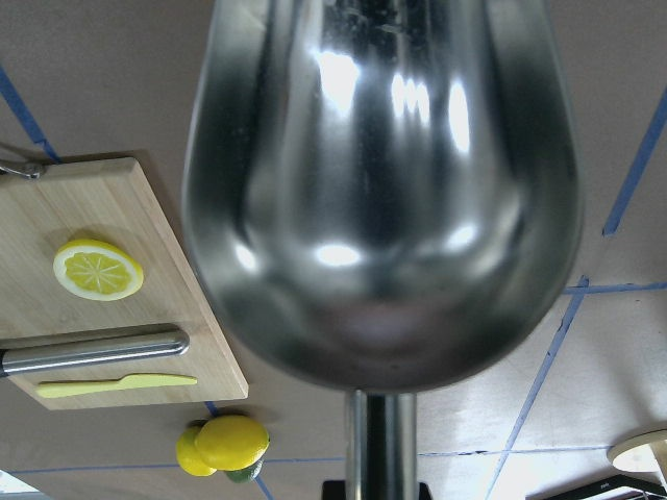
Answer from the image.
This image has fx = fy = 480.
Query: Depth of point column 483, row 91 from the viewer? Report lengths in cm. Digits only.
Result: 12.7
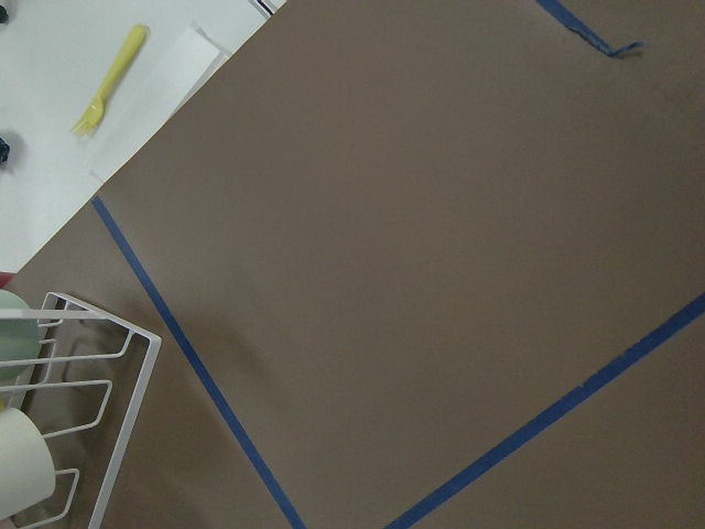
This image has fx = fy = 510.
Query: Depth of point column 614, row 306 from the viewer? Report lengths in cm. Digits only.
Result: 34.6
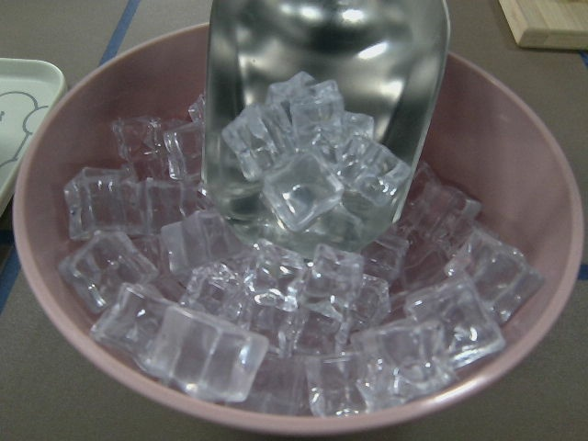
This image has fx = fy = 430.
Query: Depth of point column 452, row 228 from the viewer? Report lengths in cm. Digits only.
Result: 20.7
